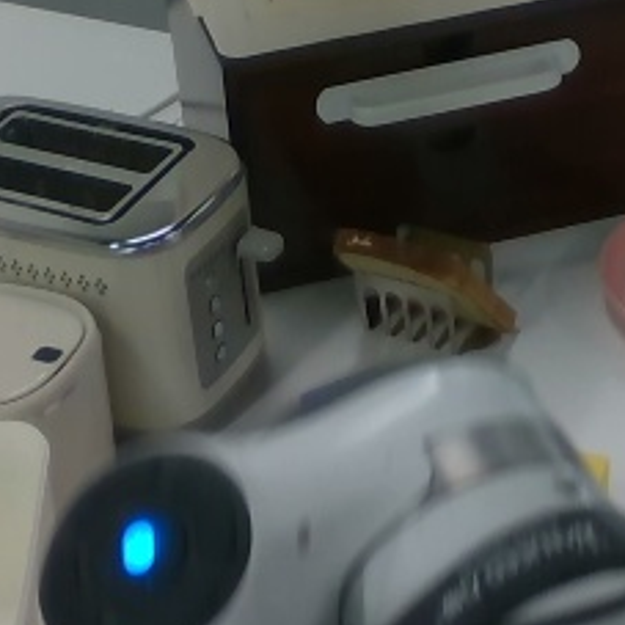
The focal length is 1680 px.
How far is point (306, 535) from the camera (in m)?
0.484
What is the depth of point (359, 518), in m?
0.494
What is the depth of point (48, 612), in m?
0.490
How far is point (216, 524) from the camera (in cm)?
47.6
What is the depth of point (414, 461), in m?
0.507
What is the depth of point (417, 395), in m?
0.526
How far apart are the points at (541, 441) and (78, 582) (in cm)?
14.8
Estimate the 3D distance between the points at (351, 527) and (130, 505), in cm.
6.5
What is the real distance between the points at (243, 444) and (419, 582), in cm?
6.6
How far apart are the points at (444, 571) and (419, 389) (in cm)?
6.2
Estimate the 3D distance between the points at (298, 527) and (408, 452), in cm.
4.5
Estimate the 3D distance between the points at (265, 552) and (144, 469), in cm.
4.7
